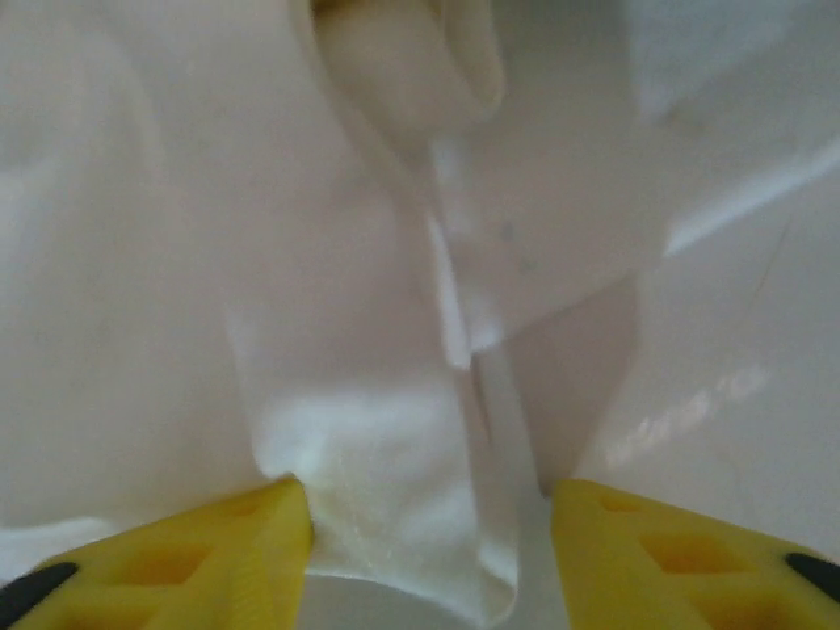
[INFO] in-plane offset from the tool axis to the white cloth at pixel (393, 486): Left 6 mm, up 8 mm.
